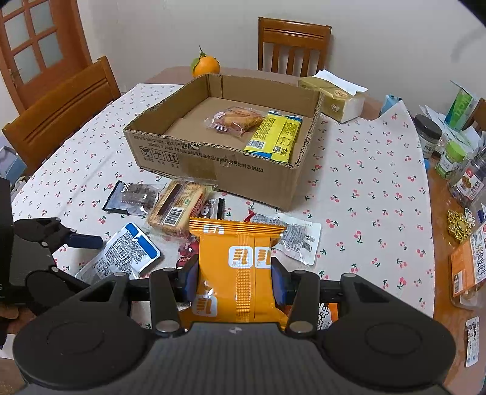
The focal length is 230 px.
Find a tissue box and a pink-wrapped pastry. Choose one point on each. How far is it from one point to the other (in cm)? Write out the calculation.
Tissue box: at (337, 97), depth ≈ 38.6 cm
Pink-wrapped pastry: at (234, 120), depth ≈ 35.2 cm
Gap in the image plane ≈ 22.4 cm
Depth gap = 38.6 - 35.2 = 3.4 cm
Distance = sqrt(gap in the image plane^2 + depth gap^2) = sqrt(22.4^2 + 3.4^2) = 22.7 cm
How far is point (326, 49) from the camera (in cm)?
92.1
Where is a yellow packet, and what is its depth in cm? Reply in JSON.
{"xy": [276, 137], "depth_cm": 33.4}
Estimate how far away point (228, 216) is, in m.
0.289
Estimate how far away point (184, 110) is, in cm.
40.9
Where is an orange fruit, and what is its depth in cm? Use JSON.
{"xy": [205, 65], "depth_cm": 51.6}
